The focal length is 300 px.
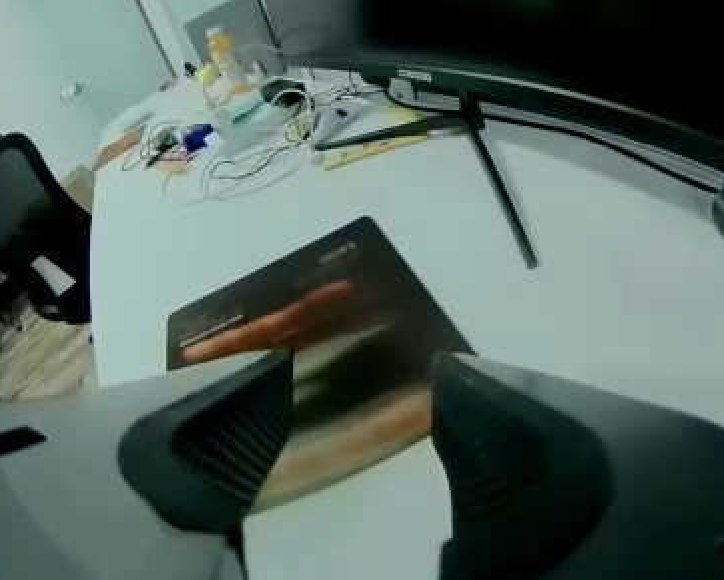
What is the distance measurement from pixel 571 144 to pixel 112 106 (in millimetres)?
3056

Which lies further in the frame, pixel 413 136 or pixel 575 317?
pixel 413 136

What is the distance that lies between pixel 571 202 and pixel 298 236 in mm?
282

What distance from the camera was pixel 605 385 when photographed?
17.3 centimetres

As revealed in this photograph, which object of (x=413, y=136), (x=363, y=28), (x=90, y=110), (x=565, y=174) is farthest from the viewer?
(x=90, y=110)

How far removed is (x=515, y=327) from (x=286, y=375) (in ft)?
0.570

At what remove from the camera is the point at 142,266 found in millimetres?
360

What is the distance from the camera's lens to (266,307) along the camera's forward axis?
0.272 metres

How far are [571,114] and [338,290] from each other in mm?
230

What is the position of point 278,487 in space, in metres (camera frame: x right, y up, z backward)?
(-0.054, -0.135, -0.192)

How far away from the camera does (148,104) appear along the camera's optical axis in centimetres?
102.6

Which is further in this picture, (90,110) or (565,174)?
(90,110)

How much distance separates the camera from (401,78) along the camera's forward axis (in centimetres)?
25.3

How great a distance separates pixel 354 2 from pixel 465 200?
0.242 m

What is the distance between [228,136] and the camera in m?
0.441

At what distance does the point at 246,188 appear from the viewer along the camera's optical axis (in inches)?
15.49

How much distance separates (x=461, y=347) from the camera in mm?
213

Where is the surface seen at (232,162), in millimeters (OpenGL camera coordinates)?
(-219, 204, -446)

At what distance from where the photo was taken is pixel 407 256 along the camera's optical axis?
26.8 centimetres

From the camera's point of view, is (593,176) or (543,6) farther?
(593,176)

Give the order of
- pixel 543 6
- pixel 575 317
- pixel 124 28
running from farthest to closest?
pixel 124 28
pixel 575 317
pixel 543 6

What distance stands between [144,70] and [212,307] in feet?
9.119

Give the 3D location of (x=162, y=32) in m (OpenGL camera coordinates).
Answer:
(-1.461, 1.723, -1.385)
